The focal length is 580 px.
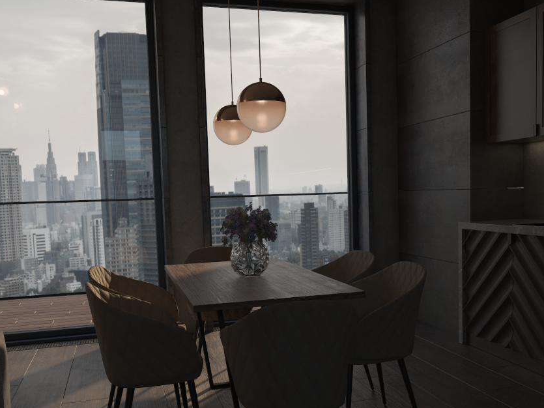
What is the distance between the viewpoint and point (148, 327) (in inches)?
96.2

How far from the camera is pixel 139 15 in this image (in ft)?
17.1

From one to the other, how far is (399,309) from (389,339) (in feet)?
0.51

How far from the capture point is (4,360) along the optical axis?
2.79m

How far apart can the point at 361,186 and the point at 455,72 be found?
146 cm

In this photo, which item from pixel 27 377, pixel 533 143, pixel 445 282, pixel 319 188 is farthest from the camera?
pixel 319 188

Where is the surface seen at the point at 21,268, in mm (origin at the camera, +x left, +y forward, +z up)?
(2146, 4969, -553)

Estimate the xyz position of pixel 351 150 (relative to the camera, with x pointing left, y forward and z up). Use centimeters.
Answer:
(-79, 570, 53)

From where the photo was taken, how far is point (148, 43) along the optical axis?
17.0ft

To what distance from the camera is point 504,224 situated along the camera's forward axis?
3.96 m

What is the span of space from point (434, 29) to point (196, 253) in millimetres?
2740

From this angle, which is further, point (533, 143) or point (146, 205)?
point (146, 205)

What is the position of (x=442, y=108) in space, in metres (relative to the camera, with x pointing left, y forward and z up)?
(-1.42, 4.80, 0.79)

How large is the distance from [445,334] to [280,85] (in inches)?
108

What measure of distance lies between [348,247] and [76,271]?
101 inches

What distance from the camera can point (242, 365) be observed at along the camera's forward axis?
213 cm

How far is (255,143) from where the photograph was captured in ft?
18.0

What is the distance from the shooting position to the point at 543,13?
3850 mm

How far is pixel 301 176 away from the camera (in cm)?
562

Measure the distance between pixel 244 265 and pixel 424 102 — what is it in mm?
2789

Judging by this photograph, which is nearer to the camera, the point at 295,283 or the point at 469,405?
the point at 295,283

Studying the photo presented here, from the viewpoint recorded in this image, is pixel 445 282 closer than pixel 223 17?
Yes

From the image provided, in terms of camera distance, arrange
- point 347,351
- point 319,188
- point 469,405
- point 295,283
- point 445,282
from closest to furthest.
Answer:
point 347,351, point 295,283, point 469,405, point 445,282, point 319,188
